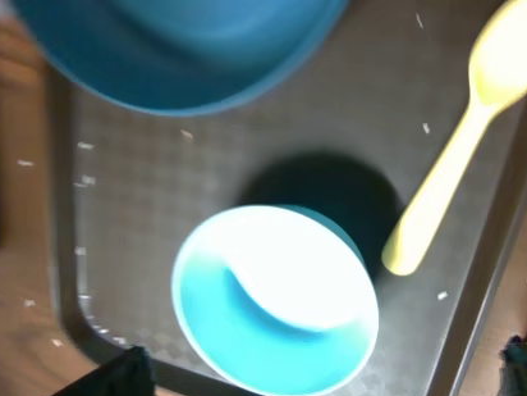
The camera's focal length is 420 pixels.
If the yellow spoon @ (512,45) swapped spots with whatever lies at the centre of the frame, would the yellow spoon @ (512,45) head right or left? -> Left.
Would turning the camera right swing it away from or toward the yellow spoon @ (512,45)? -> Toward.
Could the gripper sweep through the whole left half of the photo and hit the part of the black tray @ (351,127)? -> No.
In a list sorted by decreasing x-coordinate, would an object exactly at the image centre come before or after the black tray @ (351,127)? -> After.
